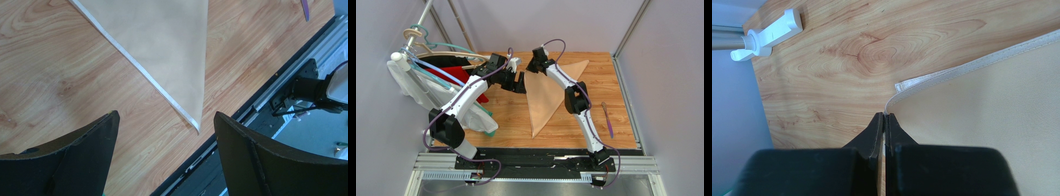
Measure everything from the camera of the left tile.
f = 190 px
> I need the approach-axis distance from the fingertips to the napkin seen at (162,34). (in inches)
9 inches.
